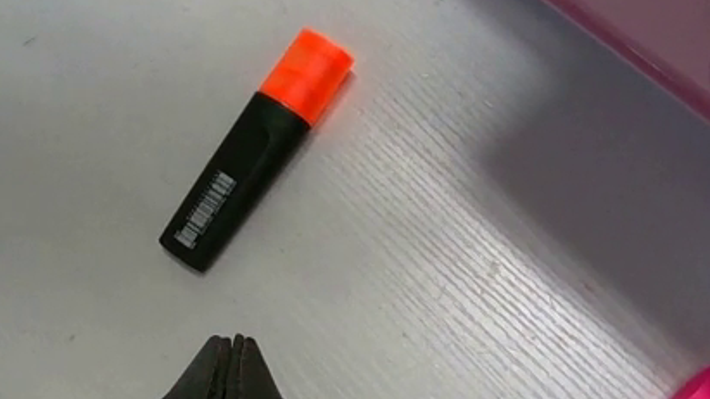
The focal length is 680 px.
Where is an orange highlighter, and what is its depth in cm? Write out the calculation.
Position in the image: (278, 120)
Edge pixels: (180, 260), (330, 43)
Apparent size = sqrt((330 - 180)^2 + (260 - 43)^2) = 264 px
Physical size: about 10.5 cm
Depth = focal length * physical size / apparent size = 680 * 10.5 / 264 = 27.0 cm
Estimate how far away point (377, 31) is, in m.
0.28
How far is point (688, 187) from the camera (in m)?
0.24
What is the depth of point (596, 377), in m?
0.23
